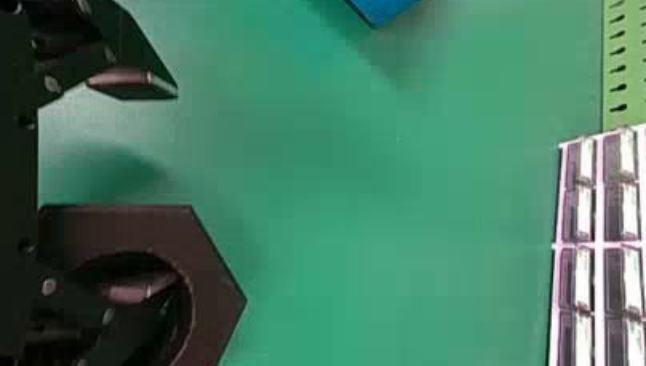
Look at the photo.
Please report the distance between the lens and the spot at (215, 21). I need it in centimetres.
22.1 centimetres.
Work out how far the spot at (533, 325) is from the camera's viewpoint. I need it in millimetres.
Somewhere near 326 millimetres.
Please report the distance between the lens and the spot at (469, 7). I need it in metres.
The camera is 0.376 metres from the spot at (469, 7).
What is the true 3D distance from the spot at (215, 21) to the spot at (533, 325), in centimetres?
37.8 centimetres or so.
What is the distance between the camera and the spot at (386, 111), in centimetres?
28.3 centimetres.
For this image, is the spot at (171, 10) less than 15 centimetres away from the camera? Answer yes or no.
no
